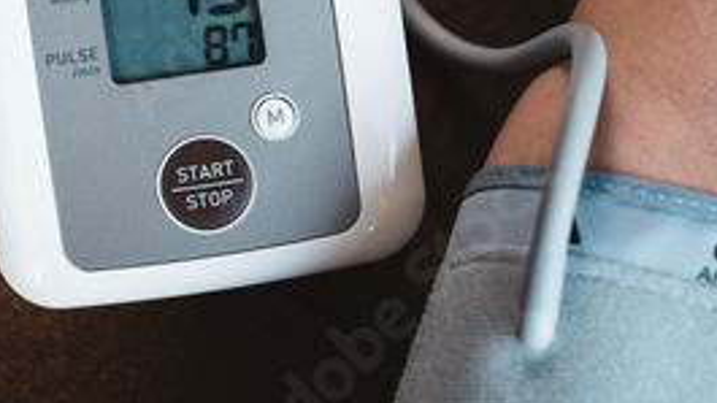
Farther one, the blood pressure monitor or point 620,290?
the blood pressure monitor
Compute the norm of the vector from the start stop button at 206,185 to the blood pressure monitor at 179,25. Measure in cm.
~4.0 centimetres
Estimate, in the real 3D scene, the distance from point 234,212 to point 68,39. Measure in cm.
~5.9 centimetres
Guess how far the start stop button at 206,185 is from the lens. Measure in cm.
~41.7 centimetres
